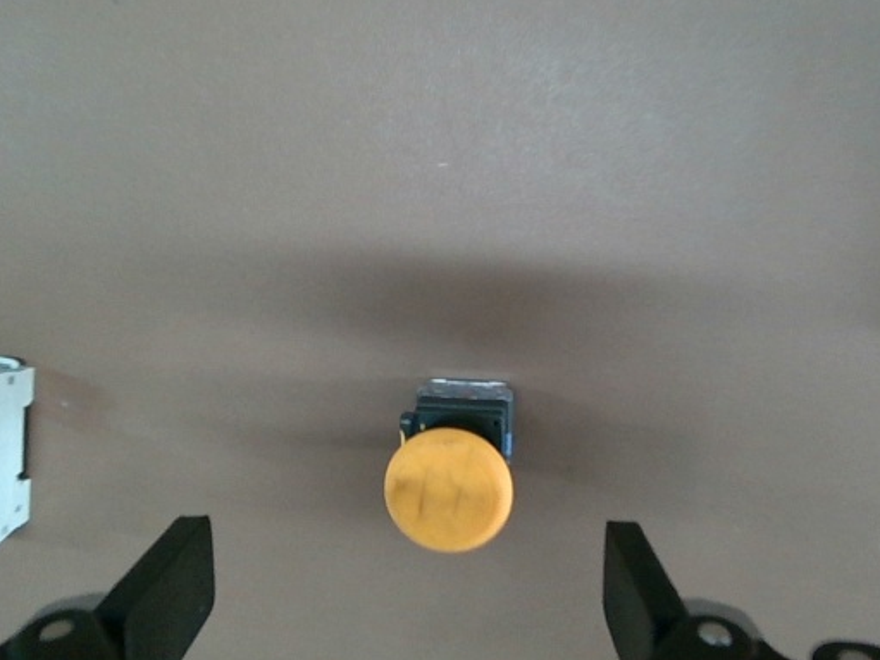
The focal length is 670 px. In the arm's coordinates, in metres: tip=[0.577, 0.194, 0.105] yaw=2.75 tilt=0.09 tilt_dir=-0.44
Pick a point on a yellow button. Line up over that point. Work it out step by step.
Yellow button: at (448, 490)
Where the gripper would land: (432, 482)
Error right in the image ≈ 0.004 m
Error up in the image ≈ -0.003 m
Image right, in the arm's axes = (cos(yaw), sin(yaw)) = (cos(2.75), sin(2.75)) = (-0.924, 0.382)
Image up, in the arm's axes = (-sin(yaw), cos(yaw)) = (-0.382, -0.924)
Move = error right * image right + error up * image up = 0.004 * (-0.924, 0.382) + (-0.003) * (-0.382, -0.924) = (-0.003, 0.004) m
New position = tip + move = (0.577, 0.194) + (-0.003, 0.004) = (0.574, 0.198) m
Distance to move = sqrt((-0.003)^2 + 0.004^2) = 0.005 m
Lined up before the move (within 0.02 m)? 0.005 < 0.02, so yes
